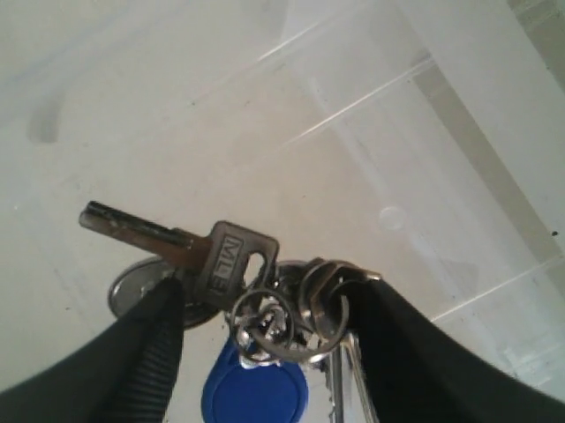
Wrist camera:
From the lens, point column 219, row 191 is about 26.8 centimetres away.
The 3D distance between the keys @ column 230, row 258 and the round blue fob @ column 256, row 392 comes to 4.1 centimetres.
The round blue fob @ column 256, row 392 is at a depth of 12.9 centimetres.
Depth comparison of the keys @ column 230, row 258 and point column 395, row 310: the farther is the keys @ column 230, row 258.
